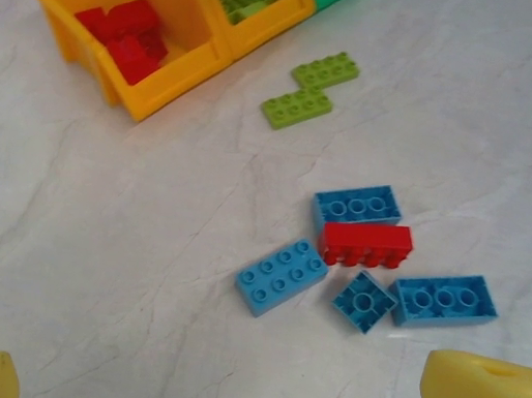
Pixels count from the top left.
If you crop this photo from the top edge downward, is the lime green brick near (285, 110) the last of the two to be cut away, compared with the studs-up blue brick near (287, 272)?
no
If the lime green brick near (285, 110) is the target, is a leftward correction in the camera view the wrong move?
yes
If rows were numbered upward starting from the bottom edge, which of the studs-up blue brick near (287, 272) or the lime green brick near (285, 110) would be in a lower-numbered row?
the studs-up blue brick
